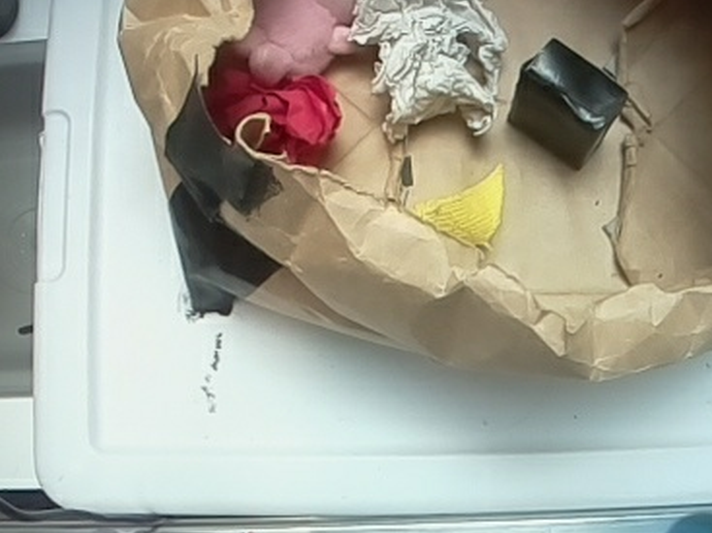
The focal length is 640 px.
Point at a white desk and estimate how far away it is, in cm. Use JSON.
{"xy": [379, 415], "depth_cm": 27.9}
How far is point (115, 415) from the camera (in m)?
0.28
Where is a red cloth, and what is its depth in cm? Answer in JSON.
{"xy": [284, 113], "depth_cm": 25.8}
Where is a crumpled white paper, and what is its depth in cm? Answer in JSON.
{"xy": [431, 41], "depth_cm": 26.6}
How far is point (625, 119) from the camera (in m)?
0.29
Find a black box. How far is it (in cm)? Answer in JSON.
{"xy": [569, 99], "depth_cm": 25.4}
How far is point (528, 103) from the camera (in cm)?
27.2
